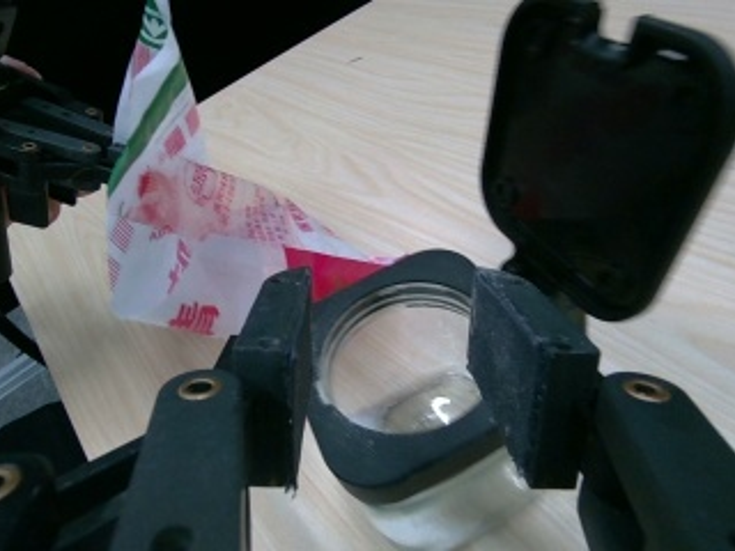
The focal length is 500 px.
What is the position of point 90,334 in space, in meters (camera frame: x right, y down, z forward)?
(-0.184, 0.039, 0.324)

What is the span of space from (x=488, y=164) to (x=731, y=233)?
0.174m

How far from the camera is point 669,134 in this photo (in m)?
0.107

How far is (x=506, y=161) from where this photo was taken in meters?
0.166

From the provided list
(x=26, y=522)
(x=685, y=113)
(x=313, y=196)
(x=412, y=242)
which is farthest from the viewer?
(x=313, y=196)

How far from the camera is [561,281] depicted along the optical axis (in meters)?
0.153

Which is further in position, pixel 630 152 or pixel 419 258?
pixel 419 258

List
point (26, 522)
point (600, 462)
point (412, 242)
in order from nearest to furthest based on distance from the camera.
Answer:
point (26, 522)
point (600, 462)
point (412, 242)

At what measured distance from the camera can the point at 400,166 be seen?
0.370 m

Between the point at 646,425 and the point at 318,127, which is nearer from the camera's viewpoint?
the point at 646,425

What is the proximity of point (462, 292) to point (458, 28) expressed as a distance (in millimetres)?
428

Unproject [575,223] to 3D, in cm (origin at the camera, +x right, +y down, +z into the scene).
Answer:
(5.8, -1.5, 14.3)

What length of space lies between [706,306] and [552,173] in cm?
14.6

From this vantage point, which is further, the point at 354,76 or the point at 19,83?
the point at 354,76

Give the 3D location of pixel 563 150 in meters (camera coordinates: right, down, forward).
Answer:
(0.054, -0.034, 0.139)

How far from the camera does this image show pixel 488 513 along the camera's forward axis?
198 millimetres

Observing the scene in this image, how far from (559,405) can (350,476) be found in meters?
0.077

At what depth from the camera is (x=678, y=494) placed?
53 millimetres

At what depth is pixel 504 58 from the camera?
0.147 metres

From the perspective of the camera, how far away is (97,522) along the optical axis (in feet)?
0.195

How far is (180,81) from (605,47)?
15.1 centimetres

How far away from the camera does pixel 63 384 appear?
0.299m

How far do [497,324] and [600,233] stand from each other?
0.062 meters
